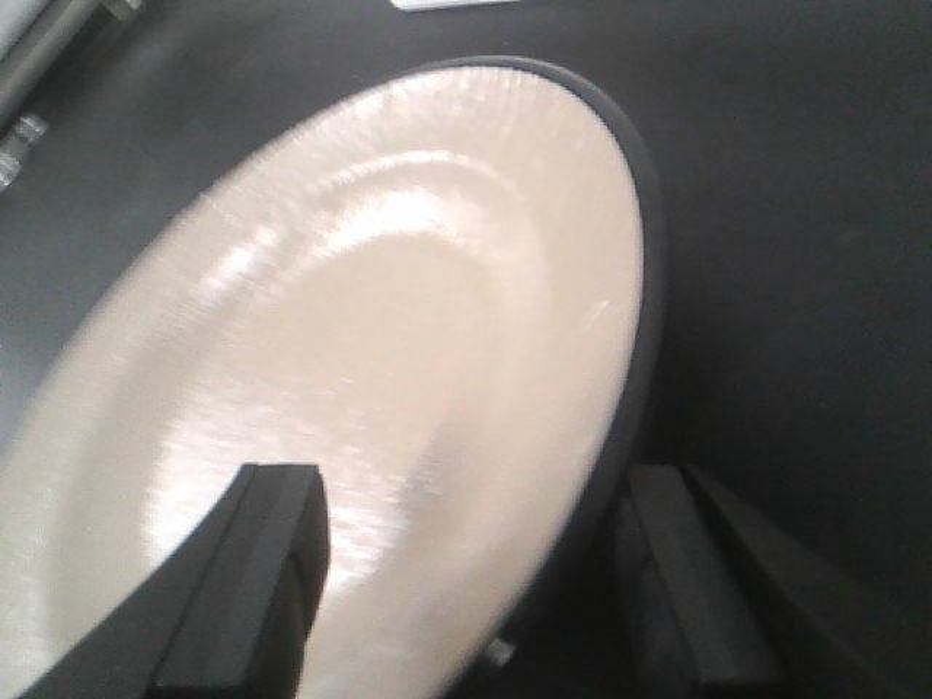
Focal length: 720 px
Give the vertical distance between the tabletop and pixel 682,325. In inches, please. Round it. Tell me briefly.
Pixel 682,325 is 0 inches above the tabletop.
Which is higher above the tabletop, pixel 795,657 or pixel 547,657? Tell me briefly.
The one that's higher is pixel 795,657.
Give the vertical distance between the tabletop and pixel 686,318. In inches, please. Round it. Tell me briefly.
Pixel 686,318 is 0 inches above the tabletop.
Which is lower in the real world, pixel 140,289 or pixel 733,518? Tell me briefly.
Of pixel 140,289 and pixel 733,518, pixel 140,289 is lower.
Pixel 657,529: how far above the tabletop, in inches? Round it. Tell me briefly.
Pixel 657,529 is 4 inches above the tabletop.
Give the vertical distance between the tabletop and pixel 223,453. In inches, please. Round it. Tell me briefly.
Relative to the tabletop, the height of pixel 223,453 is 2 inches.
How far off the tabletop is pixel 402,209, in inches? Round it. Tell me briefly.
Measured up from the tabletop, pixel 402,209 is at 2 inches.
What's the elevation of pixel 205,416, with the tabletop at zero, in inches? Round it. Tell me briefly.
Pixel 205,416 is 2 inches above the tabletop.
